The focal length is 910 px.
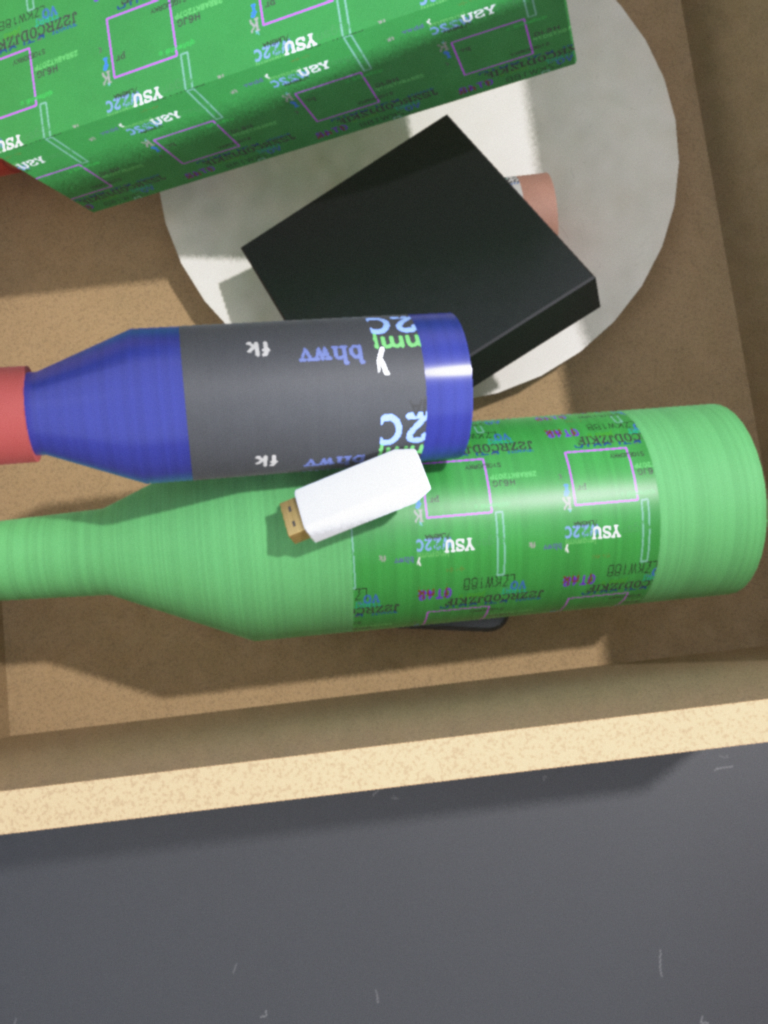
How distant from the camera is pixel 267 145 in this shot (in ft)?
1.242

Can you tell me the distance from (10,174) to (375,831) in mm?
372

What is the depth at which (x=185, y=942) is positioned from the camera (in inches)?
16.78

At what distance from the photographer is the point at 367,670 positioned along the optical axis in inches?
17.31

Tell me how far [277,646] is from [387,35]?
268mm

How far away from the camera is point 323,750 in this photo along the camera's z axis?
0.228 m

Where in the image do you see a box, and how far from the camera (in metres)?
(429, 251), 0.380 metres

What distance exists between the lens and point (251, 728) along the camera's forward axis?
0.317 meters

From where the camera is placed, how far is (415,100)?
36.1 centimetres

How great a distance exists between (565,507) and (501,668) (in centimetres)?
14.4

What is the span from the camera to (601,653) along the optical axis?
17.33 inches

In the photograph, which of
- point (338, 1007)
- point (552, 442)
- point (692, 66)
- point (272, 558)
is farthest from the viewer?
point (692, 66)

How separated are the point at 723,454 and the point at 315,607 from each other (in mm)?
156

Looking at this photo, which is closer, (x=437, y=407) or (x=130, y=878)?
(x=437, y=407)

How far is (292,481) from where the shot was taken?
0.312 metres

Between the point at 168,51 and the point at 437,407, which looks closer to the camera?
the point at 437,407

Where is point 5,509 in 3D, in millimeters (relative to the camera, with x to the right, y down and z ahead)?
(-187, -1, 451)

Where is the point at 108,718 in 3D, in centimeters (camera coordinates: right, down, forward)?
(-13.2, 9.9, 43.7)
